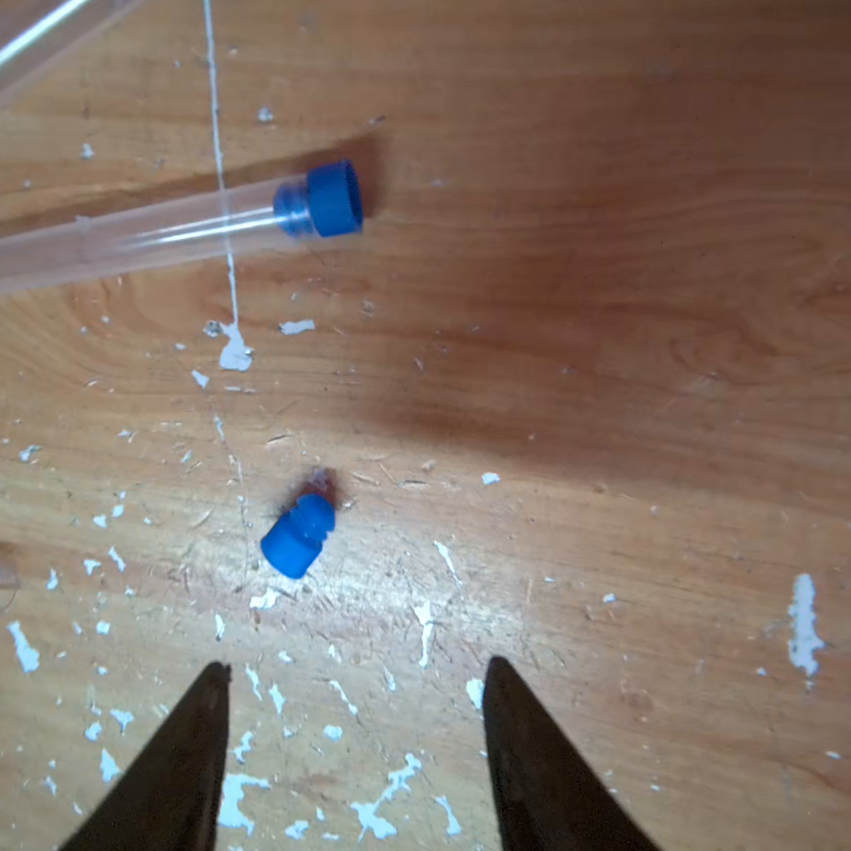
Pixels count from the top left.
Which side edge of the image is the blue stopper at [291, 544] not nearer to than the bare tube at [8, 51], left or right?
left
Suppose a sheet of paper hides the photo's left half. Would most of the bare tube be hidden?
yes
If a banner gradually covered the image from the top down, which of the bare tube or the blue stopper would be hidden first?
the bare tube
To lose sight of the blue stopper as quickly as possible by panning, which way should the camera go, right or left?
right
